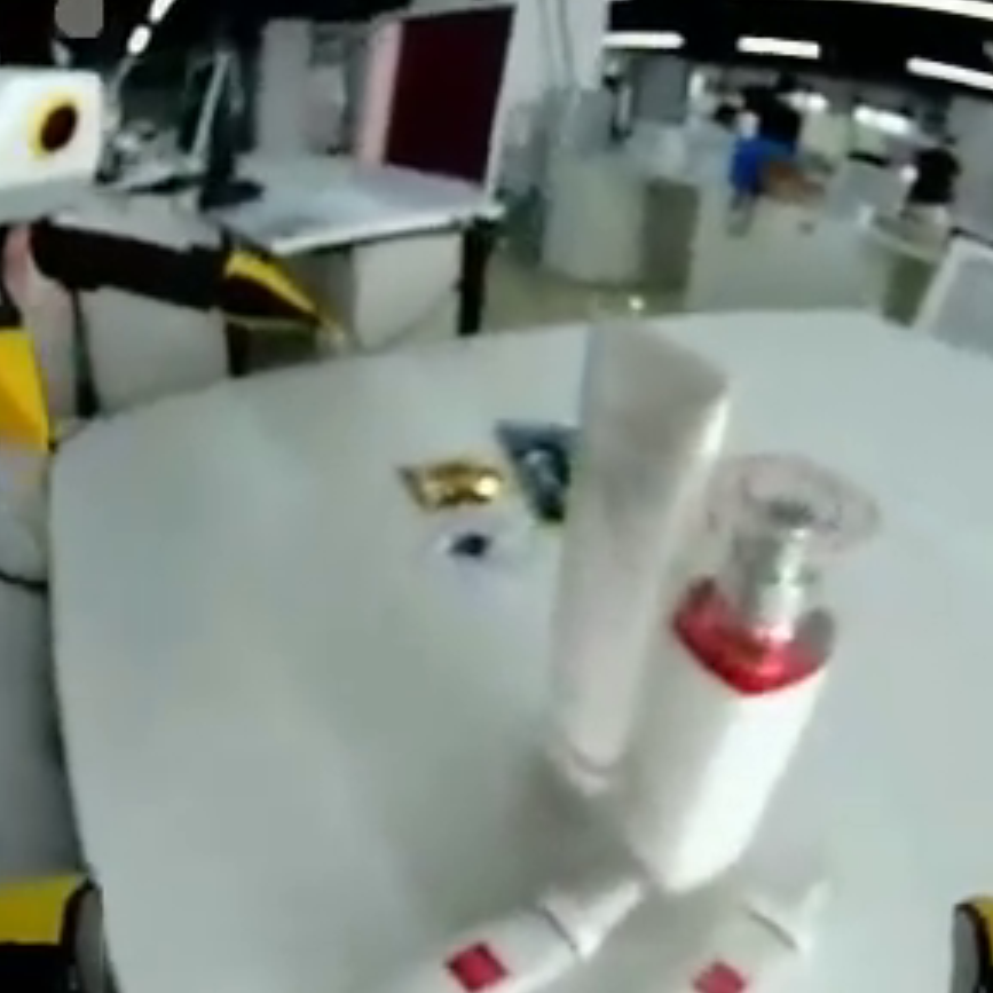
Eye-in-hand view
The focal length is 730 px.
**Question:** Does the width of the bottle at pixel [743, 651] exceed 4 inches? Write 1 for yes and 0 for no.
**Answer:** 0

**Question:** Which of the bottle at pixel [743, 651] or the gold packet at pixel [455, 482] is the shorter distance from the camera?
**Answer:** bottle

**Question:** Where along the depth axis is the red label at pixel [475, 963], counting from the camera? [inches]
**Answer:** 7.8

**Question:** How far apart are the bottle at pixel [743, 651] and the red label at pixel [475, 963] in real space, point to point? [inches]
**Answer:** 4.9

